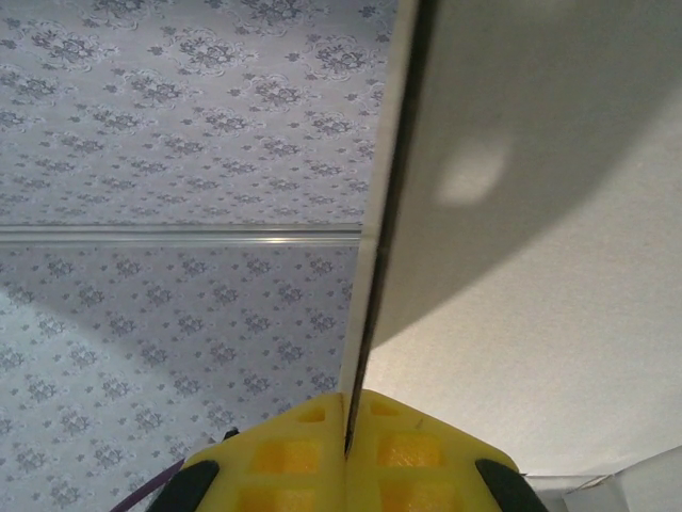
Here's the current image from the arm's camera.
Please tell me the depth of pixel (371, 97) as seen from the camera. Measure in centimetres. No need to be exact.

The depth is 47 centimetres.

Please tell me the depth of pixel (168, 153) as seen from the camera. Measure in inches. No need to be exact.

It's 22 inches away.

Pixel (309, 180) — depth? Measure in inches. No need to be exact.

The camera is 26 inches from pixel (309, 180).

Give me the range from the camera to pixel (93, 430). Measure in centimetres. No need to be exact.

I'd estimate 75 centimetres.

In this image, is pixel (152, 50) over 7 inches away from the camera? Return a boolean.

true

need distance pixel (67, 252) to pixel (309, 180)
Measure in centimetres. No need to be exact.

Approximately 54 centimetres.

